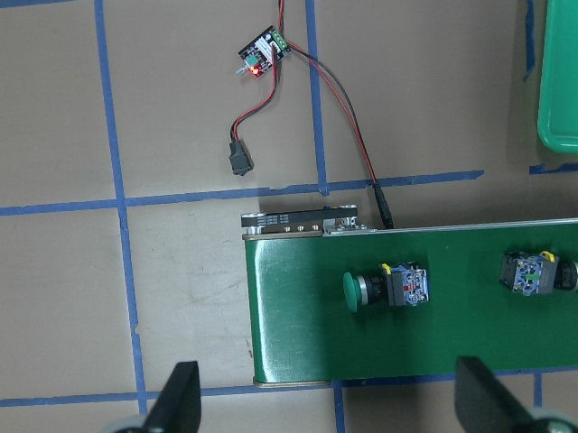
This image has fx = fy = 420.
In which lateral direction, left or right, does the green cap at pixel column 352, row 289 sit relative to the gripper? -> right
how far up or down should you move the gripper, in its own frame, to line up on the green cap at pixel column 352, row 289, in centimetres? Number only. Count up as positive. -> -3.8
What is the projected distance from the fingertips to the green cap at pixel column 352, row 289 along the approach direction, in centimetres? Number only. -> 24.0
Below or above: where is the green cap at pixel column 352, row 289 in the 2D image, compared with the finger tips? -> above
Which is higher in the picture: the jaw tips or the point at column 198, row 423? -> the jaw tips
